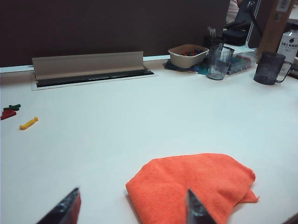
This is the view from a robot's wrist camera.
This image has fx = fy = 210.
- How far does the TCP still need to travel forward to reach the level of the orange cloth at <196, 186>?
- 6.2 inches
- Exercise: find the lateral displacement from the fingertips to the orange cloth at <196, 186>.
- Right 2.8 inches
